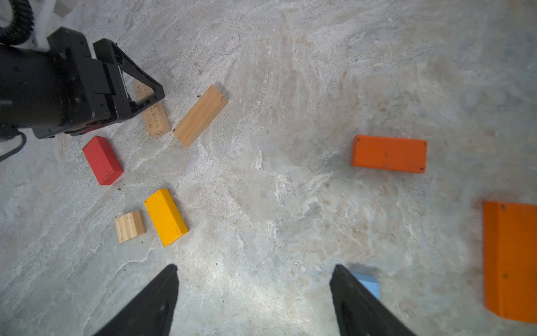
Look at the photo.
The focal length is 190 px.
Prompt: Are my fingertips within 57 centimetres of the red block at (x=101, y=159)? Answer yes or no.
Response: Yes.

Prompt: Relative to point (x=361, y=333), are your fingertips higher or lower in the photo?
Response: The fingertips are higher in the photo.

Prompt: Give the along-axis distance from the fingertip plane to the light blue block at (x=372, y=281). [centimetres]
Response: Approx. 5.6 centimetres.

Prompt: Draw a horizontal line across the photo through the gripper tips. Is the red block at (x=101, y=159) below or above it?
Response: The red block at (x=101, y=159) appears above the gripper tips in the photo.

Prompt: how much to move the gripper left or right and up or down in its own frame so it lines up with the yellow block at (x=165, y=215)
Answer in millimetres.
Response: To line the gripper up with the yellow block at (x=165, y=215) in its own frame, it should move 114 millimetres left and 64 millimetres down.

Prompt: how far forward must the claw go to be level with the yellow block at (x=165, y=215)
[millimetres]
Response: About 119 millimetres along the axis.

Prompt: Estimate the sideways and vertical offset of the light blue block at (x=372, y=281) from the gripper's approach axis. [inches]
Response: It's 4.4 inches right and 3.4 inches down in the gripper's frame.

